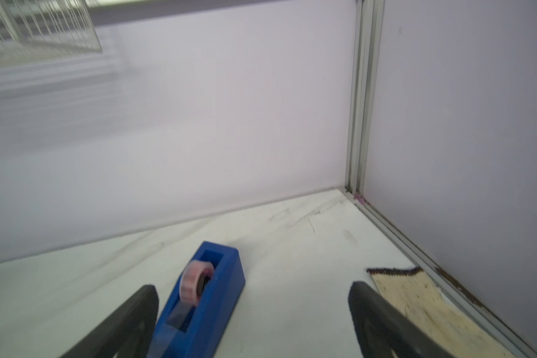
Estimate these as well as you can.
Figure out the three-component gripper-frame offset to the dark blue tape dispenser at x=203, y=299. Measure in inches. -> left: 2.2, down: 5.0, forward: 3.3
